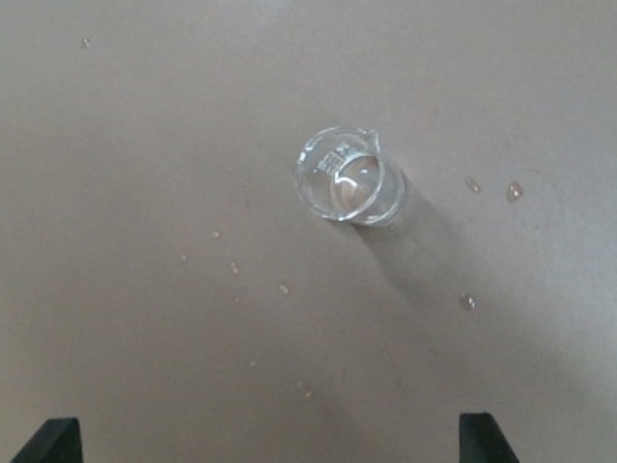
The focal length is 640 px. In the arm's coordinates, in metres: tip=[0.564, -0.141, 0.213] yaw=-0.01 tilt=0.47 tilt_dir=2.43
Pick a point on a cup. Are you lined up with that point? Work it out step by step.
Cup: pixel (350, 186)
Going straight down, the gripper lands at: (435, 358)
Offset right in the picture ≈ -0.048 m
Offset up in the picture ≈ 0.103 m
Picture right, in the arm's axes = (cos(yaw), sin(yaw)) = (cos(-0.01), sin(-0.01)) = (1.000, -0.010)
Picture up, in the arm's axes = (-sin(yaw), cos(yaw)) = (0.010, 1.000)
Move = offset right × picture right + offset up × picture up = -0.048 × (1.000, -0.010) + 0.103 × (0.010, 1.000) = (-0.047, 0.103) m
Goal = tip + move = (0.564, -0.141) + (-0.047, 0.103) = (0.517, -0.038) m
Length of the move = √((-0.047)² + 0.103²) = 0.113 m
Lined up (within 0.02 m)? 0.113 ≥ 0.02, so no
